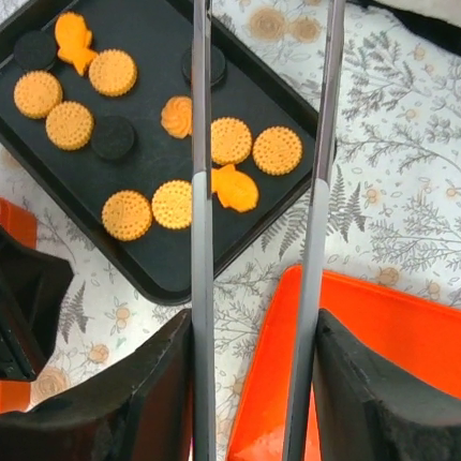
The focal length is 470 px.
**How wide should I open the fingers to get around the dark cookie at (x=112, y=136)? Use centimeters. Leave out the unit.**
4.3

**how far away is the black tray at (x=144, y=27) from the camera in this shot
Use centimeters. Leave out the unit.**
48.7

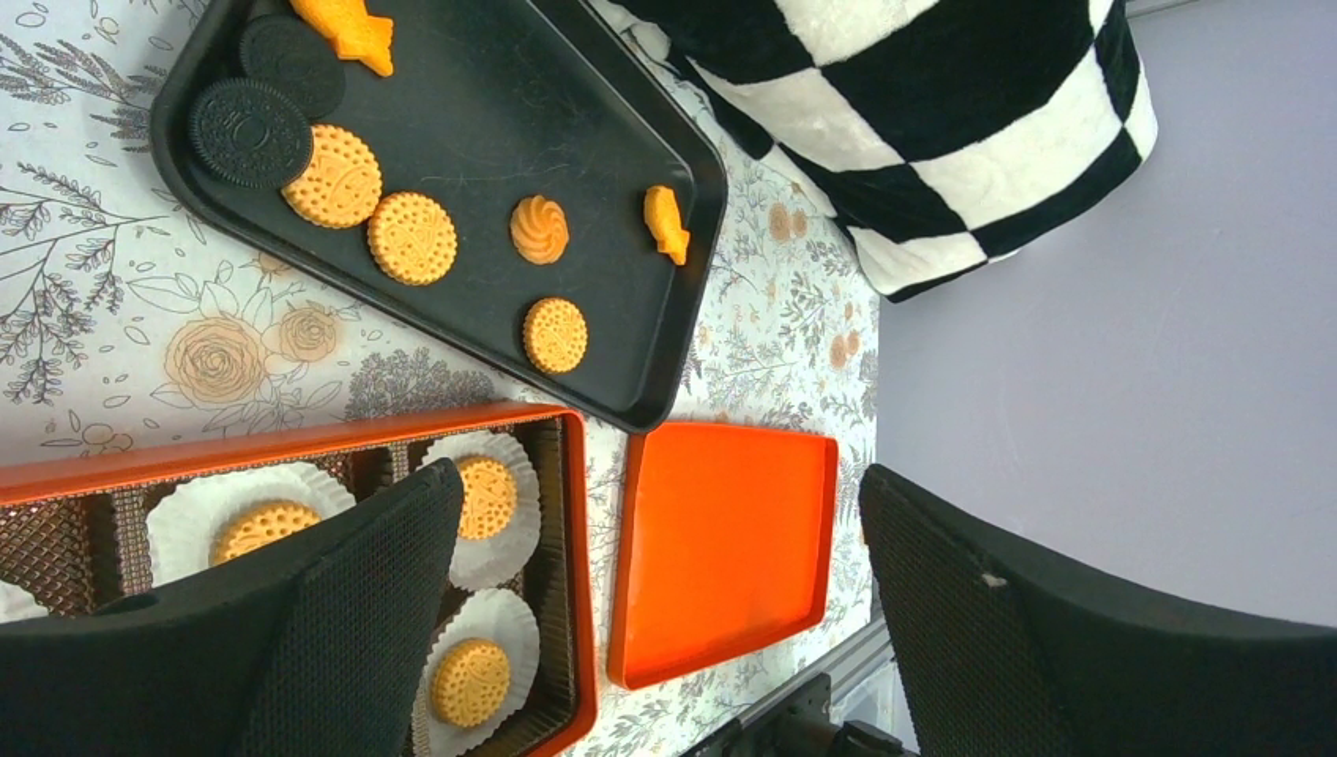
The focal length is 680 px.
**How wide should I open the fingers to get around the small orange cookie at (x=410, y=229)? Use centimeters. Leave out the unit.**
4.6

**how far away is the round cookie at (x=331, y=196) from the camera in this shot
Use centimeters. Leave out the unit.**
32.2

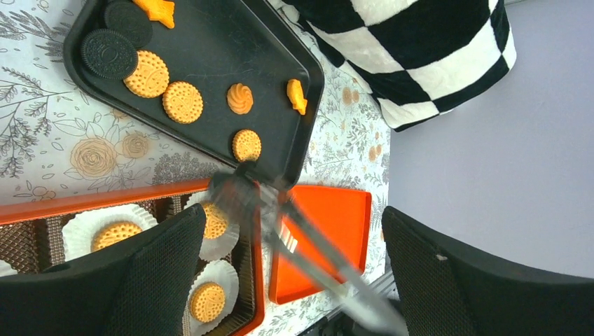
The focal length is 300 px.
**how far away is the round cookie at (x=147, y=82) from the camera in this shot
Use centimeters. Leave out the unit.**
31.5

